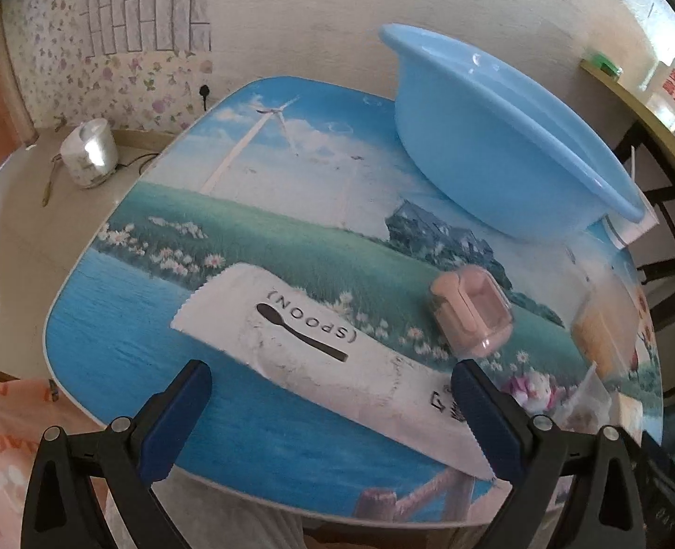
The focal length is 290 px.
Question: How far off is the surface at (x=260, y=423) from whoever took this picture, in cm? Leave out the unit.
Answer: 10.7

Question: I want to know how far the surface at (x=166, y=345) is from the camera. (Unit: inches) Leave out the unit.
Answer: 4.5

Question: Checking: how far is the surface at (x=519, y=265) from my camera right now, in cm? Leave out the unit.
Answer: 18.4

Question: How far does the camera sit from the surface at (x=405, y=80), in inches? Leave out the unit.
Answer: 6.5

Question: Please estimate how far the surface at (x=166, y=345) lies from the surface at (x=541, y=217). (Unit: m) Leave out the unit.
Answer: 0.226

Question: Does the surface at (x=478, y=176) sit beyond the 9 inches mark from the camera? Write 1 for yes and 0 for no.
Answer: 0

